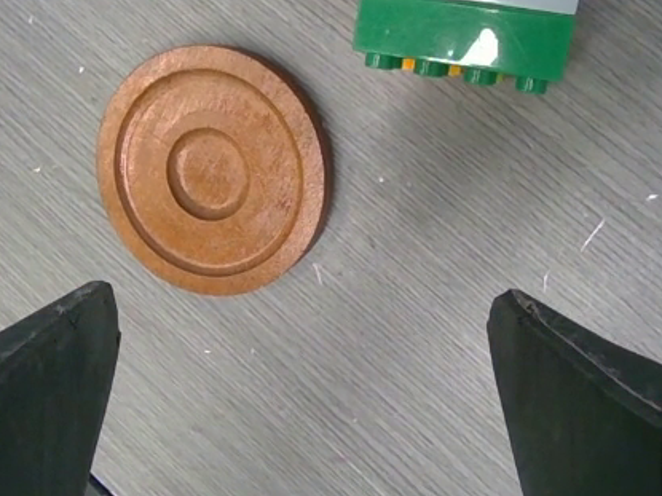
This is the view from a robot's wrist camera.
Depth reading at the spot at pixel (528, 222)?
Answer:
27.5 cm
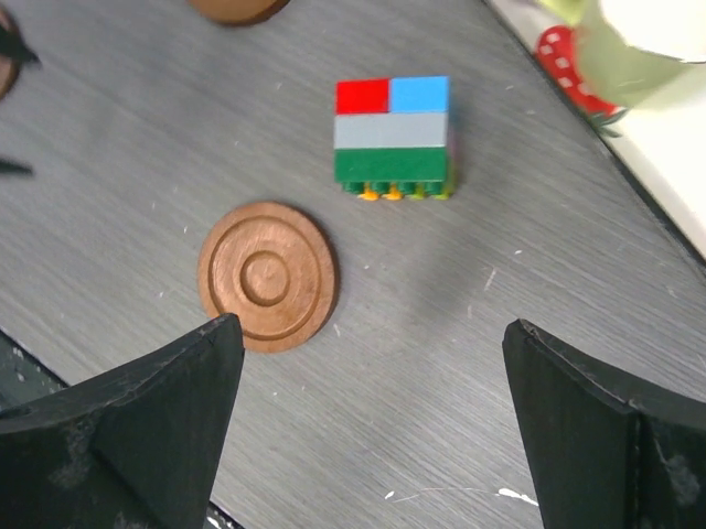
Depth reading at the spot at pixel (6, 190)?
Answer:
43.1 cm
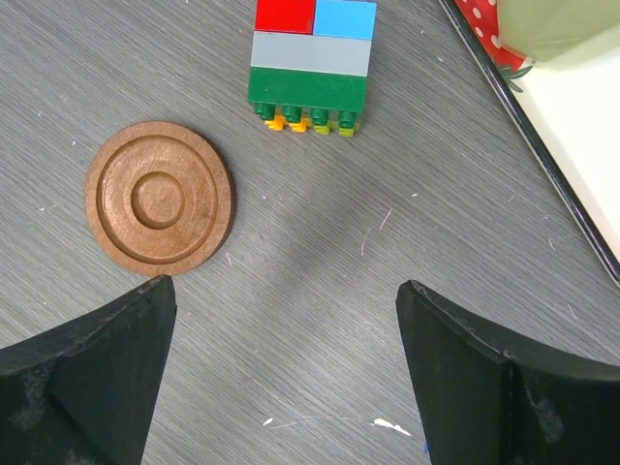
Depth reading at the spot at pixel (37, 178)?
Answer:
30.7 cm
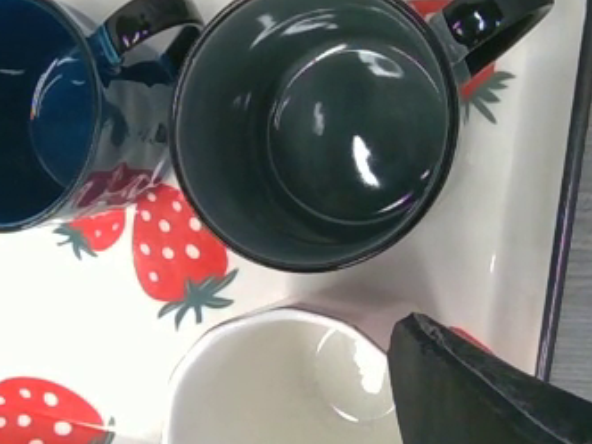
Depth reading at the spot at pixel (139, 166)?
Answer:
30.8 cm
